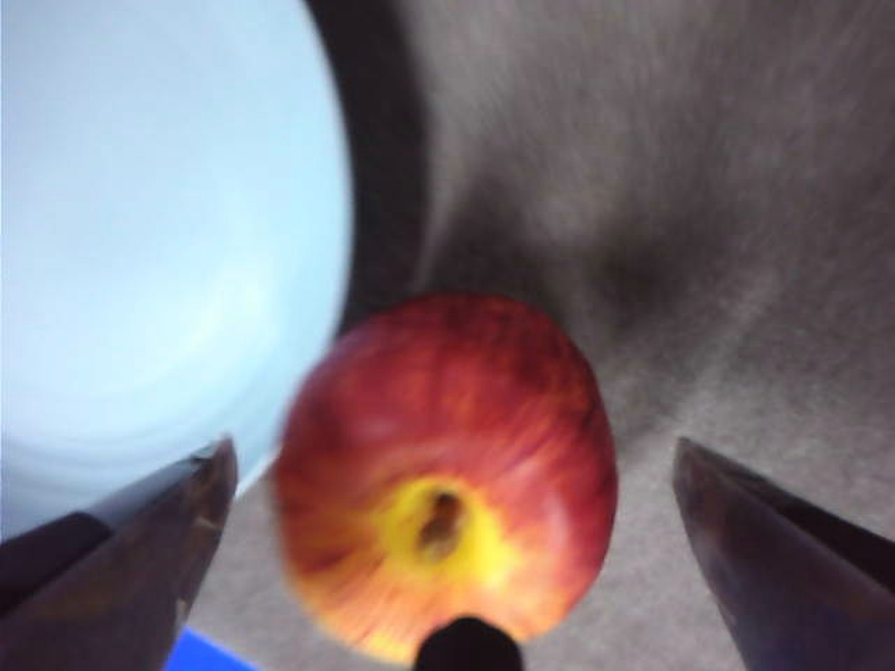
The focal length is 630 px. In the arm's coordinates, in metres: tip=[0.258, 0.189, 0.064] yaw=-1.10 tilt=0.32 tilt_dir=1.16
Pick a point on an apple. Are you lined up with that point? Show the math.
Apple: pixel (445, 482)
Spot straight below the gripper: (463, 485)
Offset right in the picture ≈ 0.000 m
Offset up in the picture ≈ 0.007 m
Picture right, in the arm's axes = (cos(yaw), sin(yaw)) = (cos(-1.10), sin(-1.10)) = (0.454, -0.891)
Picture up, in the arm's axes = (-sin(yaw), cos(yaw)) = (0.891, 0.454)
Move = offset right × picture right + offset up × picture up = 0.000 × (0.454, -0.891) + 0.007 × (0.891, 0.454) = (0.006, 0.003) m
Target = tip + move = (0.258, 0.189) + (0.006, 0.003) = (0.264, 0.192) m
Length of the move = √(0.006² + 0.003²) = 0.007 m
Lined up (within 0.02 m)? 0.007 < 0.02, so yes
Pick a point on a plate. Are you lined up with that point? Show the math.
Plate: pixel (178, 182)
Spot straight below the gripper: (463, 485)
Offset right in the picture ≈ -0.086 m
Offset up in the picture ≈ 0.063 m
Picture right, in the arm's axes = (cos(yaw), sin(yaw)) = (cos(-1.10), sin(-1.10)) = (0.454, -0.891)
Picture up, in the arm's axes = (-sin(yaw), cos(yaw)) = (0.891, 0.454)
Move = offset right × picture right + offset up × picture up = -0.086 × (0.454, -0.891) + 0.063 × (0.891, 0.454) = (0.017, 0.105) m
Target = tip + move = (0.258, 0.189) + (0.017, 0.105) = (0.275, 0.294) m
Length of the move = √(0.017² + 0.105²) = 0.106 m
Lined up (within 0.02 m)? 0.106 ≥ 0.02, so no
